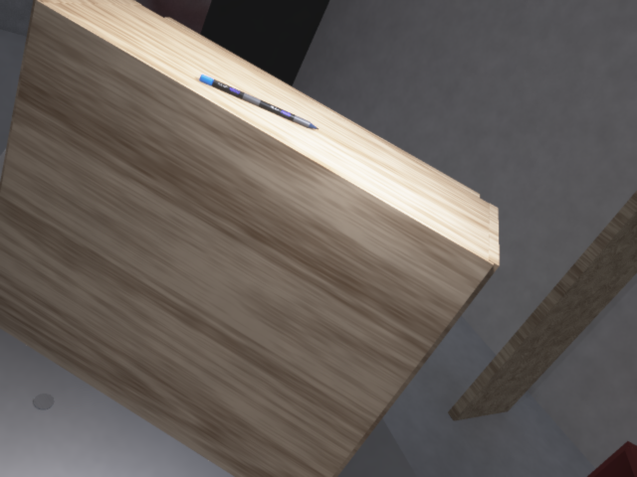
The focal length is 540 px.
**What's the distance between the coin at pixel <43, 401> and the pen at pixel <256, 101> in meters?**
0.455 meters

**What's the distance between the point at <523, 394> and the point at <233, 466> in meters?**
2.241 meters

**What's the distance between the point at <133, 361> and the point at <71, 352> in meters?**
0.096 meters

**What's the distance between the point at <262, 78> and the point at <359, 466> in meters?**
0.573 meters

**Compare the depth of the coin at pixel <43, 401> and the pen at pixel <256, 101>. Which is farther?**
the coin

